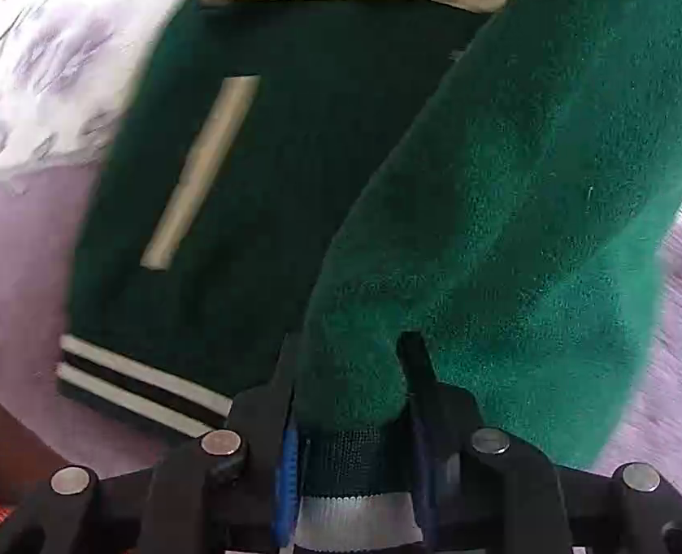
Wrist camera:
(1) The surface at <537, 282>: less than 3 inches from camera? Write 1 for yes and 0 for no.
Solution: 0
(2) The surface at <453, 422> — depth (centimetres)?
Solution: Depth: 8.6 centimetres.
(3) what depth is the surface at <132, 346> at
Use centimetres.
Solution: About 33.2 centimetres from the camera.
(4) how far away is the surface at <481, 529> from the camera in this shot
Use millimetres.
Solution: About 69 millimetres from the camera.
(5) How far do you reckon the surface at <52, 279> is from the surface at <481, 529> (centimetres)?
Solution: I'd say 46.4 centimetres.
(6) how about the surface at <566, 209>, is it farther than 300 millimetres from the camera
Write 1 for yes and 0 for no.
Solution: 0
